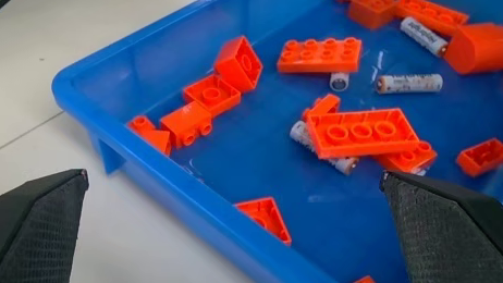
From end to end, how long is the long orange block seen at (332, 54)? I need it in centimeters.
about 5.7 centimeters
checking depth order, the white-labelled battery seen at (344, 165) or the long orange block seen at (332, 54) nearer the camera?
the white-labelled battery
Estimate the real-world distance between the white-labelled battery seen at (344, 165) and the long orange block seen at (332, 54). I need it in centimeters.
about 9.9 centimeters
